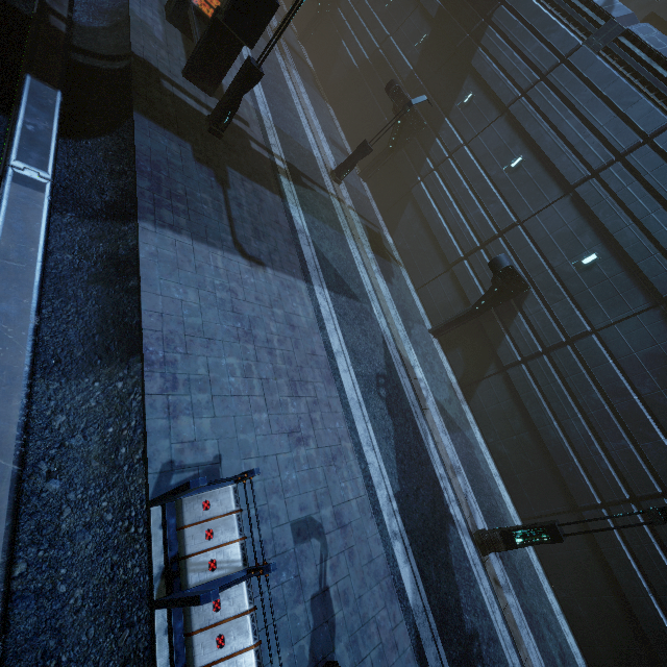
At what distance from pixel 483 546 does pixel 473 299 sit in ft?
35.2

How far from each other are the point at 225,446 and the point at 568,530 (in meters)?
14.5

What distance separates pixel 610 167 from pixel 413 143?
34.8 ft

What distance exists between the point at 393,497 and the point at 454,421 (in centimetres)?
649

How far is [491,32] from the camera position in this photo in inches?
722

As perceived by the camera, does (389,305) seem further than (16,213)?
Yes

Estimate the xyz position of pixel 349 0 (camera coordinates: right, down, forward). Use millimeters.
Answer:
(1307, -26942, 26984)

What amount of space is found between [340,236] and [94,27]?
10.5 m

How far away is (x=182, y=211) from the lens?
324 inches

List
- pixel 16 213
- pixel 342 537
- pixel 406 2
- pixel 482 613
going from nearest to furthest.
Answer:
pixel 16 213, pixel 342 537, pixel 482 613, pixel 406 2

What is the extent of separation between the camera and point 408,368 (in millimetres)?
13297

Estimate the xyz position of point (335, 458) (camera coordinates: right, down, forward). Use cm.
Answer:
(4, 297, 795)

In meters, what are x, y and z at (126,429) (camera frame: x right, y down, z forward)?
(-3.31, 1.54, 5.34)

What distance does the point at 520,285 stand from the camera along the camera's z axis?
14.5m

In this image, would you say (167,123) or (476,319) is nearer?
(167,123)

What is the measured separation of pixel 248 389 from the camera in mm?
7070

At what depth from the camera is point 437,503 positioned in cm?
1019

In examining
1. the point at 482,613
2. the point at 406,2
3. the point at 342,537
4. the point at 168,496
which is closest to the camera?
the point at 168,496

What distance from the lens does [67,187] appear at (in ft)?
24.2

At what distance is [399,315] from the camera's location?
15.5m

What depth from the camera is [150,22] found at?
38.3ft

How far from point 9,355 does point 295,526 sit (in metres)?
5.36
